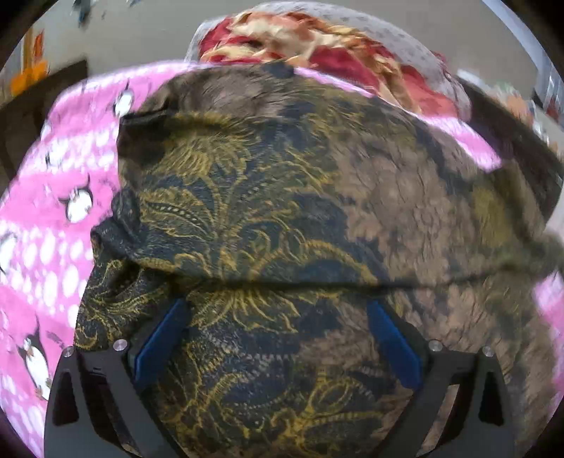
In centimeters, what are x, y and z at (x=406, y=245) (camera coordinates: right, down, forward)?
(8.5, 0.7, 12.8)

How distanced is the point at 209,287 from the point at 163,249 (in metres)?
0.031

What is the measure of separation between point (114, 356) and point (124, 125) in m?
0.158

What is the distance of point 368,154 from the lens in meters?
0.159

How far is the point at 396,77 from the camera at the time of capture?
53.6 centimetres

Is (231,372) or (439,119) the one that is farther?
(439,119)

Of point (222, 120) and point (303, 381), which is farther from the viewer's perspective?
point (222, 120)

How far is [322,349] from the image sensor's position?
0.087 m

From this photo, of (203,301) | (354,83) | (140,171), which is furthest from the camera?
(354,83)

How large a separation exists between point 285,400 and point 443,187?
20.9cm

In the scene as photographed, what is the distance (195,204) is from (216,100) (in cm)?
11.4

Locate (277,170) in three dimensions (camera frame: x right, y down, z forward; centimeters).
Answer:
(-0.1, -4.4, 14.6)

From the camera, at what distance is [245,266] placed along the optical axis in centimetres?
10.4

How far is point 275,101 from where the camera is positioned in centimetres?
17.6

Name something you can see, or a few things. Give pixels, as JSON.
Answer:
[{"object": "pink penguin-print blanket", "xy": [46, 218]}]

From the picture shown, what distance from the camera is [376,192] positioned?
0.478ft

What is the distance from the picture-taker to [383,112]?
183mm

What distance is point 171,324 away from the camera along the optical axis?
0.082 metres
